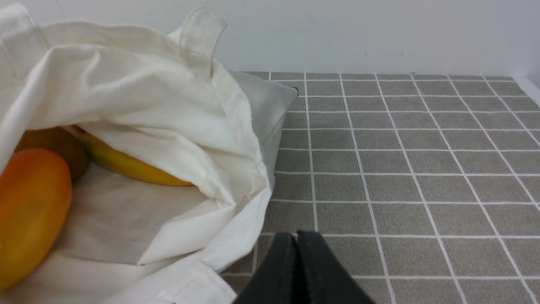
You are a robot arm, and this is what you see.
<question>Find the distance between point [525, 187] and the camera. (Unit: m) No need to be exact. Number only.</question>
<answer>0.41</answer>
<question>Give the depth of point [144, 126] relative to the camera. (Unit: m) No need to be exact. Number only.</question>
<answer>0.36</answer>
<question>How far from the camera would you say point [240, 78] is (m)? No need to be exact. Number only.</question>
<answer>0.40</answer>
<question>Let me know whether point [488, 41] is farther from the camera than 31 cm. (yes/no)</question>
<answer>Yes.</answer>
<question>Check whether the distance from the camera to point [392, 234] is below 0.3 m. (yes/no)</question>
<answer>No.</answer>
